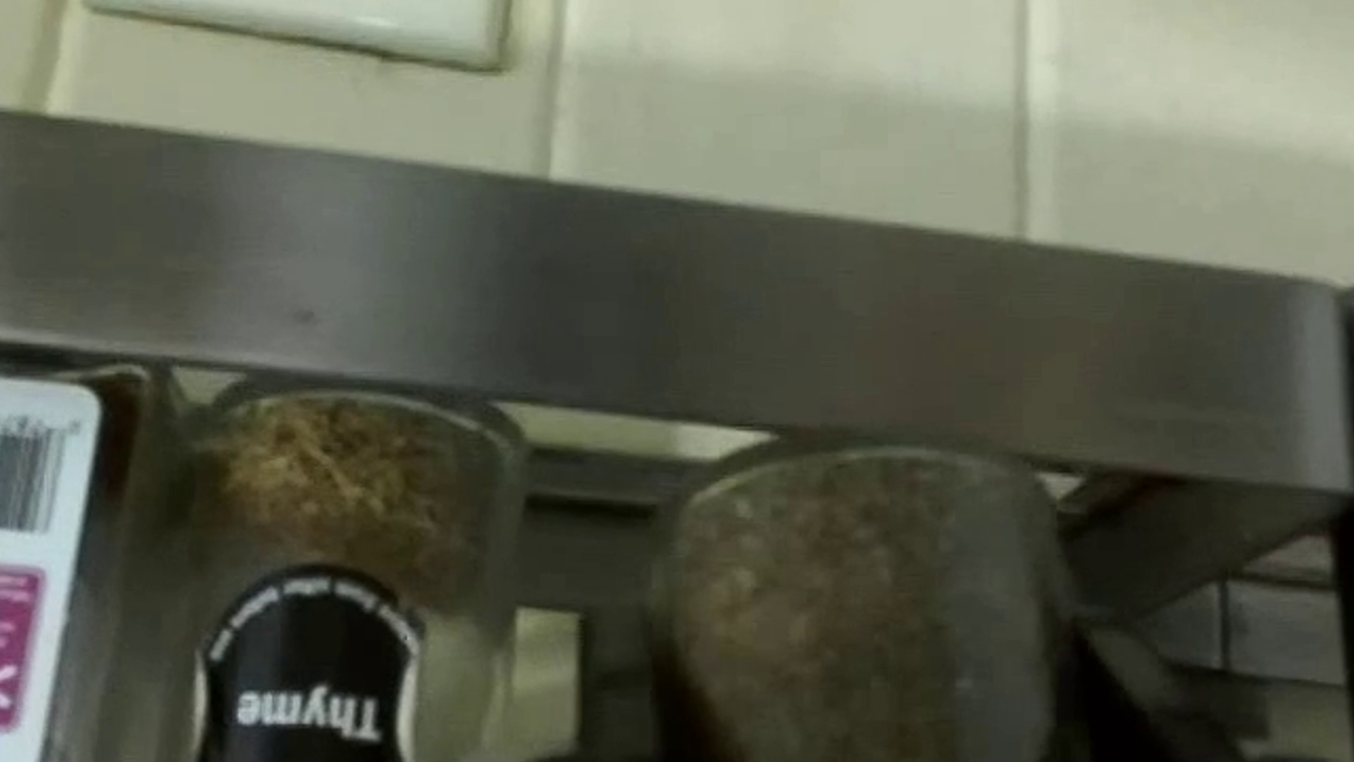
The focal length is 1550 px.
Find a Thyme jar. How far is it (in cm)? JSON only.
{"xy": [338, 623], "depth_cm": 17.8}
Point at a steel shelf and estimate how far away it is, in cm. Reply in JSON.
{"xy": [254, 260], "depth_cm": 15.6}
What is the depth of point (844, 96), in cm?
26.6
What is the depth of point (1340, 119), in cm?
27.9
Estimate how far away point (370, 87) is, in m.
0.256
